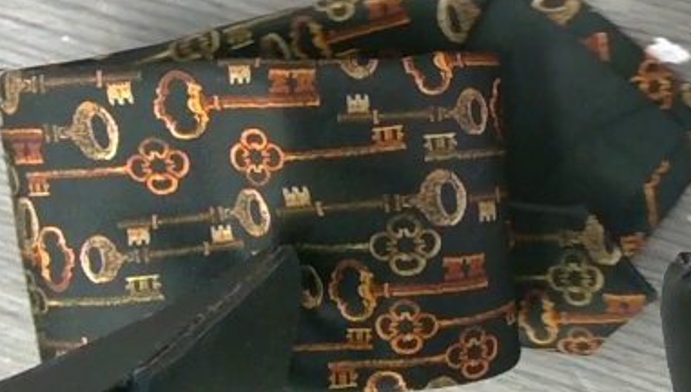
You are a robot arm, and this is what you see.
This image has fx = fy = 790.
[request] Along the viewing direction, how far away is the spot at pixel (238,149)?
[reply] 0.148 m
[request] How far from the camera would you say the spot at pixel (140,126) is?
[reply] 0.152 m
[request] Depth estimate for the spot at pixel (309,327), please.
[reply] 0.152 m
[request] How far are the spot at pixel (238,149) and the spot at pixel (53,95) from each other?
[reply] 0.037 m
